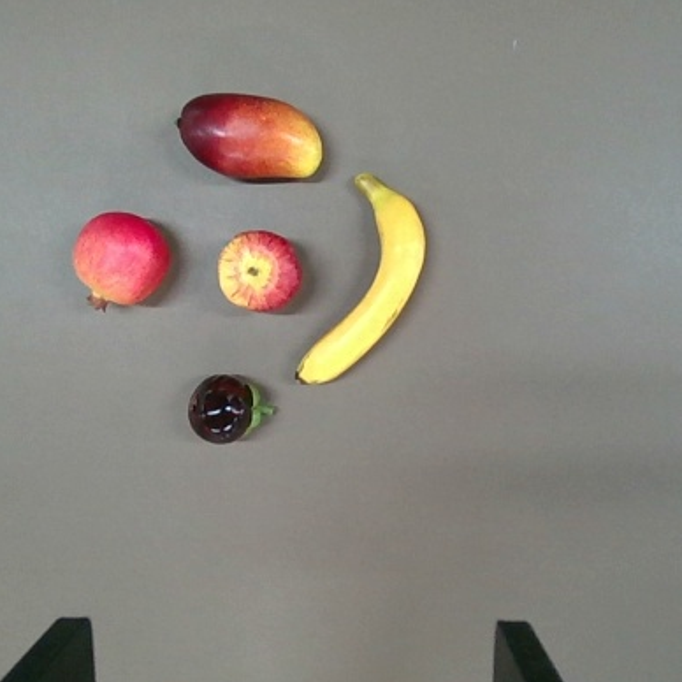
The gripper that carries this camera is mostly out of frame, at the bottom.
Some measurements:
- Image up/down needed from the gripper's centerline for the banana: up
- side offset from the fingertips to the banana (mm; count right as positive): +33
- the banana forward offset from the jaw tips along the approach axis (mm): 433
